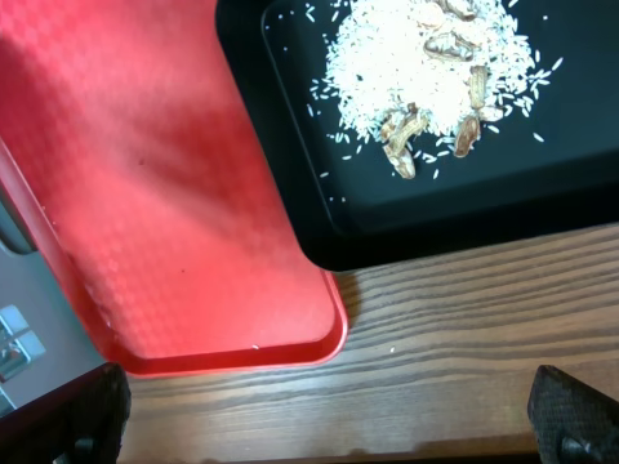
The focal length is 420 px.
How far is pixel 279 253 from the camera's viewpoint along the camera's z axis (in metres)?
0.339

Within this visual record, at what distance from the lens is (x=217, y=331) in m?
0.401

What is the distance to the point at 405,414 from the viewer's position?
358 mm

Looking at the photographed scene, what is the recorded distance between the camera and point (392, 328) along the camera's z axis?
32.9 centimetres

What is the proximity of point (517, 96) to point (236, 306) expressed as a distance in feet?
0.905

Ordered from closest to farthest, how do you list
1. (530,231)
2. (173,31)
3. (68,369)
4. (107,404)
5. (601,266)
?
1. (107,404)
2. (530,231)
3. (601,266)
4. (173,31)
5. (68,369)

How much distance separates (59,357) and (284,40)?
1.267ft

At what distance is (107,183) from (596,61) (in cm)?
37.4

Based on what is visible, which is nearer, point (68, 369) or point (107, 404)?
point (107, 404)

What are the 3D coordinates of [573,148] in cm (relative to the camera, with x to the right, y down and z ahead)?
(15.3, -4.8, 23.4)

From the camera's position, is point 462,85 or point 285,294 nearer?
point 462,85

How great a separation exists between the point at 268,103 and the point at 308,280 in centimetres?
14.1

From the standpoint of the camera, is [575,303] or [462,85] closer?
[462,85]

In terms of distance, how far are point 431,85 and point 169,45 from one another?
0.189 m

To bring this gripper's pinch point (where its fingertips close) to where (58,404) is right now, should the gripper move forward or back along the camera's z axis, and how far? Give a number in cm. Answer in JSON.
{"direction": "back", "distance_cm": 2.1}

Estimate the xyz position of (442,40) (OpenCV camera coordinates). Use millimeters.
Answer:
(76, -109, 234)

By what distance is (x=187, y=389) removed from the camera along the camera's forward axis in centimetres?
45.4

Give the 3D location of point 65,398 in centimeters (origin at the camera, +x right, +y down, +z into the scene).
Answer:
(-4.3, 3.0, 7.6)

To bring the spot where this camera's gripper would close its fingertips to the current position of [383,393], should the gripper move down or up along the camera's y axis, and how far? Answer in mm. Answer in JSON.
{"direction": "down", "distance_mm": 105}

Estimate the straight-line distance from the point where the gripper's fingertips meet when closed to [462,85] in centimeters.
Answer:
20.6

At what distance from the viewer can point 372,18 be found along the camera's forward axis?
0.246 metres

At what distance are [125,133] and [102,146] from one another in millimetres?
30

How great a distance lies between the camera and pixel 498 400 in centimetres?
31.8

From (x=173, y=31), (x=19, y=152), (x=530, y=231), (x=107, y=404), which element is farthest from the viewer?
(x=19, y=152)

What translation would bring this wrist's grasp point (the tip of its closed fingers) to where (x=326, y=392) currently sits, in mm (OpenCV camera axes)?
(12, 112, 287)

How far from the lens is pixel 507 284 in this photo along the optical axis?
0.282 metres

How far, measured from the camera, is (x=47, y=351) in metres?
0.432
